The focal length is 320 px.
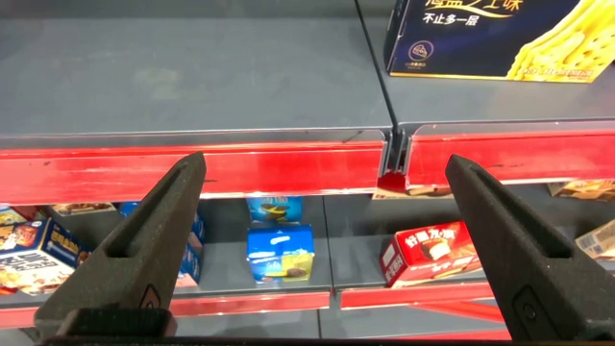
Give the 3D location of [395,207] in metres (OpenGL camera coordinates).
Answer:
(0.187, -0.073, -0.660)

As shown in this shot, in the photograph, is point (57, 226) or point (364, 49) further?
point (57, 226)

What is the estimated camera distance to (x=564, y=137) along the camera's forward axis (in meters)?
0.218

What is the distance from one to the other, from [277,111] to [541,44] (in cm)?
19.3

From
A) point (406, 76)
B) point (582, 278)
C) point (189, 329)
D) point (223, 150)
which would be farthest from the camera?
point (189, 329)

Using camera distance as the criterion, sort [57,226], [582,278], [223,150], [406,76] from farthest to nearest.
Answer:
[57,226] → [406,76] → [223,150] → [582,278]

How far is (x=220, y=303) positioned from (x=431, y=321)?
429 millimetres

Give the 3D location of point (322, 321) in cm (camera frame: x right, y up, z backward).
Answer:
(3.2, -30.1, -63.1)

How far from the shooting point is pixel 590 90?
24.2 centimetres

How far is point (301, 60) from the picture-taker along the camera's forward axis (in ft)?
0.833

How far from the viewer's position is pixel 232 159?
208 millimetres

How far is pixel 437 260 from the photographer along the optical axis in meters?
0.491

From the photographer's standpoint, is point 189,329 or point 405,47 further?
point 189,329

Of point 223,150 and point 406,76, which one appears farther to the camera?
point 406,76

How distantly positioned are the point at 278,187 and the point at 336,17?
17.3 cm

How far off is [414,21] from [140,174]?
21.0 centimetres

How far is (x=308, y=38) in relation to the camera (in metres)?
0.269

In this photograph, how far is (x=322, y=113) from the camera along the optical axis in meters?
0.221

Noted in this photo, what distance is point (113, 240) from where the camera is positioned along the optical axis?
7.8cm

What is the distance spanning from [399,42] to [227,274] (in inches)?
19.27

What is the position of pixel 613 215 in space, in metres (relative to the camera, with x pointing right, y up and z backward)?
(0.658, -0.093, -0.668)

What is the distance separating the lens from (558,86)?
243 mm

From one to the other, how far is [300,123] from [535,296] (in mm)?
165
